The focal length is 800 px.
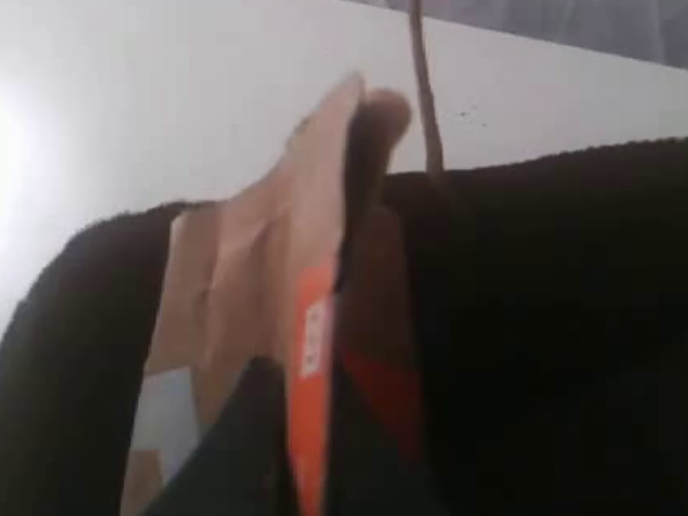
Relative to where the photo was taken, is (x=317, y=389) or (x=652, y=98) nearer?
(x=317, y=389)

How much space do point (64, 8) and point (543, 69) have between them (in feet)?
1.761

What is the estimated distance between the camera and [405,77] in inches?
23.17

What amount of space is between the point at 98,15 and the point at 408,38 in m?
0.363

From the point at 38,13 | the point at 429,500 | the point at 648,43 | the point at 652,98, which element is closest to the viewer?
the point at 429,500

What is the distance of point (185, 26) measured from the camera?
0.730 metres

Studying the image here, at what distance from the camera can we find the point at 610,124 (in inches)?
19.68

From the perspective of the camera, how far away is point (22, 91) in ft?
2.523

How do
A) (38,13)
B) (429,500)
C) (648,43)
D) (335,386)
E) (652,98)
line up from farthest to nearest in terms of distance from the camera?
(38,13)
(648,43)
(652,98)
(335,386)
(429,500)

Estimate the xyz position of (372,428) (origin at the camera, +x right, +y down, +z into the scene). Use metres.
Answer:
(0.003, 0.020, 0.096)

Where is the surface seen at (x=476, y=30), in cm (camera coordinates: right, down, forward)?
(9.8, -16.8, 59.2)

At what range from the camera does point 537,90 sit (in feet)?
1.764

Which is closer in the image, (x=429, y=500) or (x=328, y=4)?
(x=429, y=500)

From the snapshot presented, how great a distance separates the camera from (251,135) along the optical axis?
0.610 metres

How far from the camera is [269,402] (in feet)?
0.331

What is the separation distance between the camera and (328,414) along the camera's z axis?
0.098 meters

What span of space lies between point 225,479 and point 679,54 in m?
0.608

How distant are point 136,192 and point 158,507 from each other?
1.856 feet

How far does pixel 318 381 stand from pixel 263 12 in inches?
25.39

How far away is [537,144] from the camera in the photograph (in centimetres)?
51.3

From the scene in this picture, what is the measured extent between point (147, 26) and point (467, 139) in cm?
37.7

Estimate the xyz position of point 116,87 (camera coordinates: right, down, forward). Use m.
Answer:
(-0.207, -0.156, 0.714)

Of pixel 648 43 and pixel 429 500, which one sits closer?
pixel 429 500
